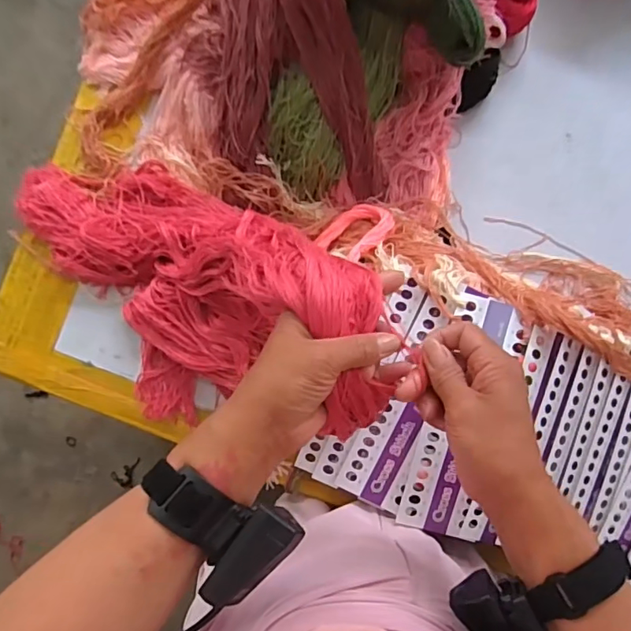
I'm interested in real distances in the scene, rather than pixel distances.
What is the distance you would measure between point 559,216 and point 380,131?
0.245 m

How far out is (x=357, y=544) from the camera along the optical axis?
40.0cm

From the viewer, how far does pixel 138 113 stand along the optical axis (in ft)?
2.235

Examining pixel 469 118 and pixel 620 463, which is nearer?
pixel 620 463

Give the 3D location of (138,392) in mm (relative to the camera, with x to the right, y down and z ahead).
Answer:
(-202, 98, 626)

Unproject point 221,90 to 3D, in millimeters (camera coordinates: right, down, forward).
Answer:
(-87, -214, 587)

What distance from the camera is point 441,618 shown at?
316 millimetres

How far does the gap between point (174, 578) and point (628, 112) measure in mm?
711

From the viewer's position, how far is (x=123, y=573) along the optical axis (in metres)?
0.292

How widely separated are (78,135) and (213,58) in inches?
7.48

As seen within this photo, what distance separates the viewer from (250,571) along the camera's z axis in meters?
0.309

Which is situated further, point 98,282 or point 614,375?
point 98,282

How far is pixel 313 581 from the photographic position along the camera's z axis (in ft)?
1.142

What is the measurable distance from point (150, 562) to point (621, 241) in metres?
0.645

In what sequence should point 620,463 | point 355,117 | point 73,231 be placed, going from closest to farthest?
point 620,463 < point 355,117 < point 73,231

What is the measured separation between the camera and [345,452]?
1.721ft

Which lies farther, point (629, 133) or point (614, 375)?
point (629, 133)

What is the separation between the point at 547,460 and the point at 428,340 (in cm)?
20.7

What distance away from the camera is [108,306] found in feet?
2.125

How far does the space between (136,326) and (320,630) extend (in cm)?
41.7

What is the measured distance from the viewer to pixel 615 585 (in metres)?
0.272

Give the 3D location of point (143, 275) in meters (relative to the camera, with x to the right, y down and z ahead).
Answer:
(-0.185, -0.034, 0.622)

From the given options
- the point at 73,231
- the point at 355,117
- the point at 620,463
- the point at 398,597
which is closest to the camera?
the point at 398,597
